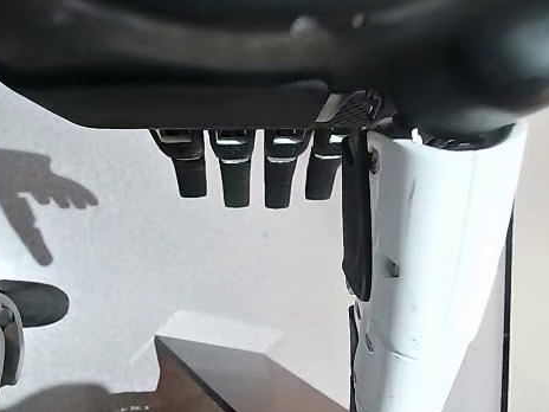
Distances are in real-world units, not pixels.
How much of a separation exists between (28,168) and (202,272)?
12.67 inches

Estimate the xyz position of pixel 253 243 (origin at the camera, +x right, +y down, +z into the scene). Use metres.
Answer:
(-0.045, 0.079, 0.785)

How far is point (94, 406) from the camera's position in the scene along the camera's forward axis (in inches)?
21.23

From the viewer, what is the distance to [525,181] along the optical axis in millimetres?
1777

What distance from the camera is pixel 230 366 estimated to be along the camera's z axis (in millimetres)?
599

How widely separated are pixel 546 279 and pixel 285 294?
1.40 metres

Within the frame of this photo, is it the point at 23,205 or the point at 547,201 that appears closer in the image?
the point at 23,205

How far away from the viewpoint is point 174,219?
66.9cm

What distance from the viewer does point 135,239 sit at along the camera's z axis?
61.7 cm

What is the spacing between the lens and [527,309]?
165.9 centimetres

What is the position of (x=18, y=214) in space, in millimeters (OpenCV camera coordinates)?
(-352, 13, 511)

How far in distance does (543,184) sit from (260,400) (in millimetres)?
1752

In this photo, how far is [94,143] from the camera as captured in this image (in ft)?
1.93

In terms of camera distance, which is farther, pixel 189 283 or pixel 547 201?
pixel 547 201

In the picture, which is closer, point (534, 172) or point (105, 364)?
point (105, 364)

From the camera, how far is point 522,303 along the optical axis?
1.68 m

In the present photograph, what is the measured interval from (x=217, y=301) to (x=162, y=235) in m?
0.17

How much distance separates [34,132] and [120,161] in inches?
4.83

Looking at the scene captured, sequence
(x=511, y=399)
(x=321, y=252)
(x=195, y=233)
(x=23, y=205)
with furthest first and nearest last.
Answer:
(x=511, y=399) > (x=321, y=252) > (x=195, y=233) > (x=23, y=205)

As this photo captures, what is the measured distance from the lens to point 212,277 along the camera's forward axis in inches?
27.86

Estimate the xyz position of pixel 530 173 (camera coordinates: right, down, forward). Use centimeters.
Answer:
(115.1, -14.2, 177.1)

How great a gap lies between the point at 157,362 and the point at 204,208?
0.922ft

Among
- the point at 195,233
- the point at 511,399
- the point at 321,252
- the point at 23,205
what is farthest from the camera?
the point at 511,399
